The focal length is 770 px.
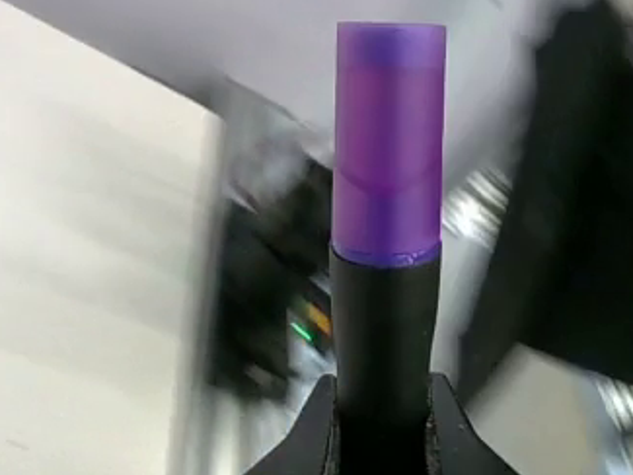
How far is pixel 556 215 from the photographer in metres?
0.18

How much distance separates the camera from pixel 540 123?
7.48 inches

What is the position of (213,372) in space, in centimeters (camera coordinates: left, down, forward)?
(7.2, 9.6, 54.2)

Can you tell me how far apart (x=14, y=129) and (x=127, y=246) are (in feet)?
0.40

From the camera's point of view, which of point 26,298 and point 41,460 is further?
point 26,298

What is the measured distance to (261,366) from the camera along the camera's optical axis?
566 millimetres

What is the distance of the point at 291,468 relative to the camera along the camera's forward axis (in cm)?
9.9

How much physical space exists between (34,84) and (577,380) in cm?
62.2

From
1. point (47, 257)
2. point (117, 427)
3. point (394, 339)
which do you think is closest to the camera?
point (394, 339)

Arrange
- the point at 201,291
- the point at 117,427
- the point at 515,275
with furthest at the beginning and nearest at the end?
the point at 201,291
the point at 117,427
the point at 515,275

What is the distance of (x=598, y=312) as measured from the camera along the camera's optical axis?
0.21 metres

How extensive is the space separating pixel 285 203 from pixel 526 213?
0.37 metres

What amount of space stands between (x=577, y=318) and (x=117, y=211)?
0.46 meters

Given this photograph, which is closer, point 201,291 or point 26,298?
point 26,298

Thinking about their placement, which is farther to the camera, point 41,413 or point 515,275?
point 41,413

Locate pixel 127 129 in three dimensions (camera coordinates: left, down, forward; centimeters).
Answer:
(16.0, -9.1, 68.3)

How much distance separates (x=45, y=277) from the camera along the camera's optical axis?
0.52m

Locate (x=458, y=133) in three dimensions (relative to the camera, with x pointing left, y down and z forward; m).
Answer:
(-0.159, -0.115, 0.851)

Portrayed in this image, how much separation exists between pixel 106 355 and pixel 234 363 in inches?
3.66

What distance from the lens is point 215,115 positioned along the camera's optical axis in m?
0.78

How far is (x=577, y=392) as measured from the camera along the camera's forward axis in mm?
816

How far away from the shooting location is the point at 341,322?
110 millimetres

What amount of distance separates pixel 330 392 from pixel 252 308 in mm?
469
